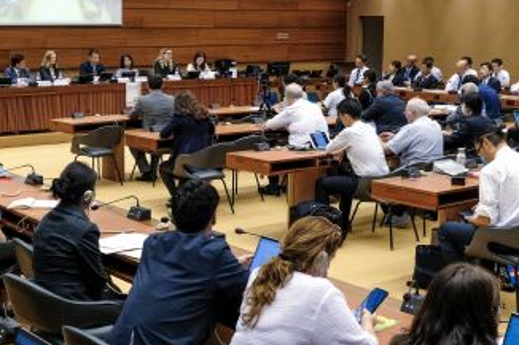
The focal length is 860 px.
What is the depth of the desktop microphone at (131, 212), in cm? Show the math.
Edge pixels: (91, 203), (152, 218)
Real size across the view ~ 41.2 cm
Size in the image = sqrt((152 - 91)**2 + (218 - 203)**2) = 63 px
Depth = focal length * real size / size in the image = 860 * 41.2 / 63 = 562.4 cm
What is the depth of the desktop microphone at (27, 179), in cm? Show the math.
Edge pixels: (11, 167), (42, 186)
Real size across the view ~ 28.4 cm
Size in the image = sqrt((42 - 11)**2 + (186 - 167)**2) = 36 px
Depth = focal length * real size / size in the image = 860 * 28.4 / 36 = 678.4 cm
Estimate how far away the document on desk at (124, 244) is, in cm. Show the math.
Edge pixels: (99, 242), (143, 244)
Real size across the view ~ 25.6 cm
Size in the image = sqrt((143 - 99)**2 + (244 - 242)**2) = 44 px
Depth = focal length * real size / size in the image = 860 * 25.6 / 44 = 500.4 cm
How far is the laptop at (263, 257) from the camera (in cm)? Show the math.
Edge pixels: (264, 236), (252, 274)
Real size across the view ~ 19.1 cm
Size in the image = sqrt((264 - 252)**2 + (274 - 236)**2) = 40 px
Depth = focal length * real size / size in the image = 860 * 19.1 / 40 = 410.6 cm
